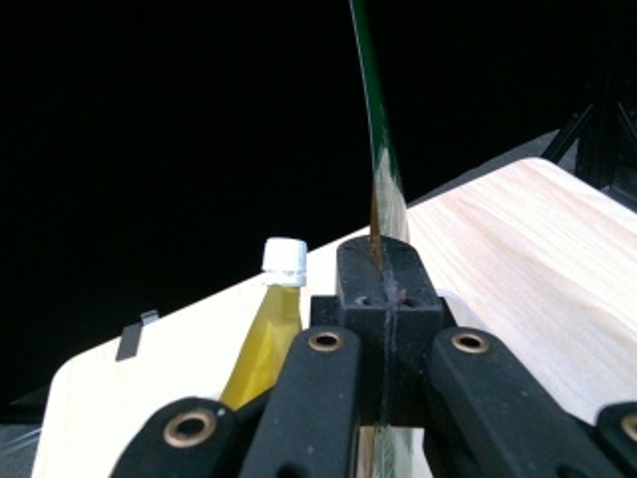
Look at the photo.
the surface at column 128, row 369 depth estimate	0.44 meters.
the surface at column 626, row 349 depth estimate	0.32 meters.
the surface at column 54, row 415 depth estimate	0.43 meters.
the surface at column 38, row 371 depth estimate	1.04 meters.
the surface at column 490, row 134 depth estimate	1.10 meters.
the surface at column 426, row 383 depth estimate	0.07 meters.
